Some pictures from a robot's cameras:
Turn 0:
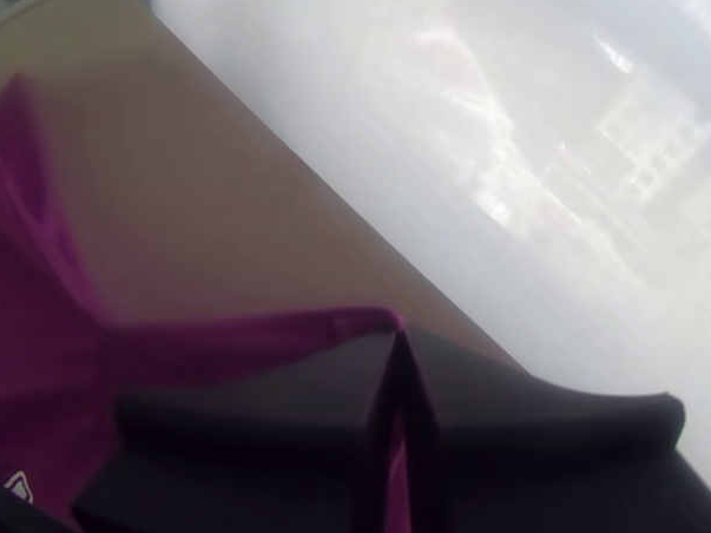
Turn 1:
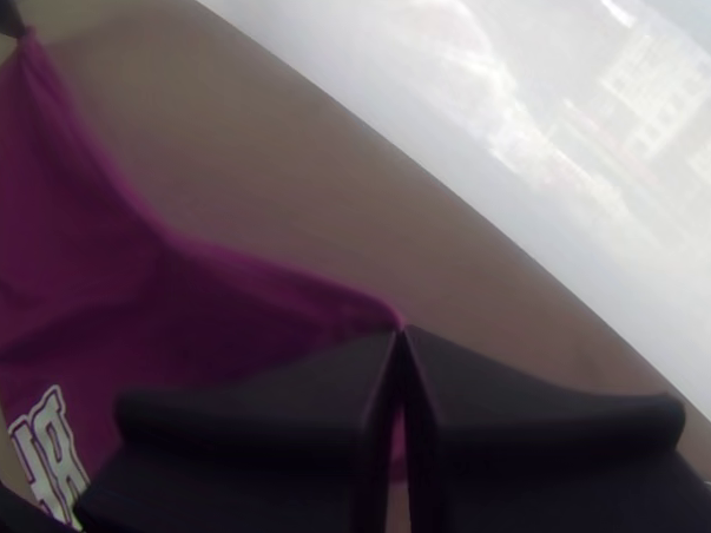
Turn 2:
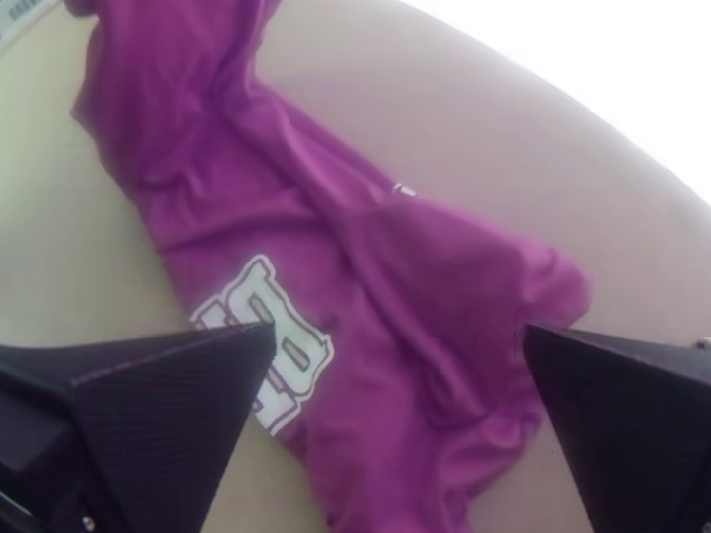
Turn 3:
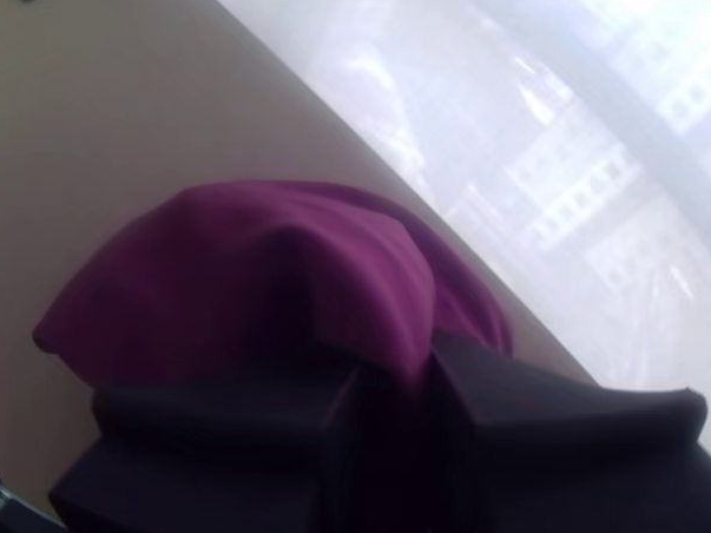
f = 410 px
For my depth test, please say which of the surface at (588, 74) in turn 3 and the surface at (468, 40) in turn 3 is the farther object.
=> the surface at (468, 40) in turn 3
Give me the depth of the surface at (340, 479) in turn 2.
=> about 7.8 in
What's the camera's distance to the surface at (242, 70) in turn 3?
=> about 15.3 in
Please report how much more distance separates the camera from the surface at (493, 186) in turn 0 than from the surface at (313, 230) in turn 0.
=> about 6.6 in
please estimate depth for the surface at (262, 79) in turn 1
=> about 12.5 in
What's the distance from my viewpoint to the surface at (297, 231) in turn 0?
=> about 11.0 in
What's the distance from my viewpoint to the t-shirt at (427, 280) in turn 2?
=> about 8.9 in
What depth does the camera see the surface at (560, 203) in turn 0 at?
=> about 15.5 in
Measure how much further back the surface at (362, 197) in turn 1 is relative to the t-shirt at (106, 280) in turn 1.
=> about 2.1 in
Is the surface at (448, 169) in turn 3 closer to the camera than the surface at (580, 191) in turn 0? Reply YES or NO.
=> NO
